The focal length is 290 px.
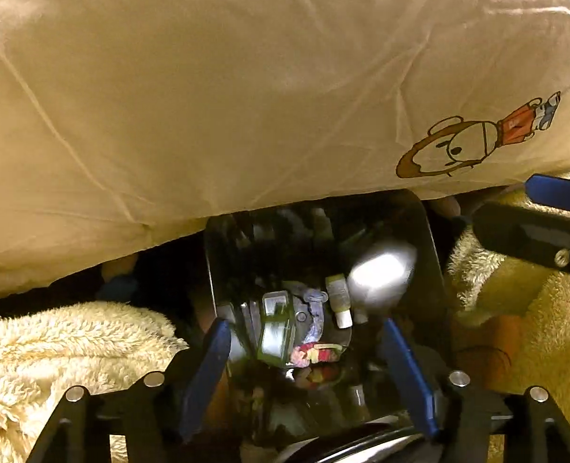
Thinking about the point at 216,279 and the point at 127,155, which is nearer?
the point at 127,155

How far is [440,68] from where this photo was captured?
3.61 inches

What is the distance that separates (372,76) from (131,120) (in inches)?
3.49

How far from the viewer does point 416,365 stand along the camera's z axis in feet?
0.249

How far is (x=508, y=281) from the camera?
0.253 m

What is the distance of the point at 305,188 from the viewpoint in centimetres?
17.6

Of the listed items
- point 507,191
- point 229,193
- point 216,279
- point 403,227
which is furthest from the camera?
point 507,191

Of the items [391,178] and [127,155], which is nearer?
[127,155]

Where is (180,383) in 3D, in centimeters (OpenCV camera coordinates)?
(-3.0, 4.1, 6.9)

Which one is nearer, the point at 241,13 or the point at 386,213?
the point at 241,13

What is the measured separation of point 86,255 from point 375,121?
0.721ft

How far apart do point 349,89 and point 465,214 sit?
1.176 ft

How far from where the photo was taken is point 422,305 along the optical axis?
23.4 centimetres

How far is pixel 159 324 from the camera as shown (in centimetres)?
26.0

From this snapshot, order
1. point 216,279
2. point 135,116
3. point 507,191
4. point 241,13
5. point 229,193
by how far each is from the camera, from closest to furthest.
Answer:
point 241,13 → point 135,116 → point 229,193 → point 216,279 → point 507,191

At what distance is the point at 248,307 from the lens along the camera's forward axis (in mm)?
217

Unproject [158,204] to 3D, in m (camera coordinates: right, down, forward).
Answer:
(-0.070, -0.015, 0.149)

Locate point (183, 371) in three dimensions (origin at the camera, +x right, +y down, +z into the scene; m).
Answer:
(-0.030, 0.040, 0.074)

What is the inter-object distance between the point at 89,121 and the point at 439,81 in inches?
5.40

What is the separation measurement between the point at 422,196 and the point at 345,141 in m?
0.154

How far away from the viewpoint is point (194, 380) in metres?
0.072

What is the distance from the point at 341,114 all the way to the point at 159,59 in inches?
2.98

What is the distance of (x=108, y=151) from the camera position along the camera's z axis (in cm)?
9.8
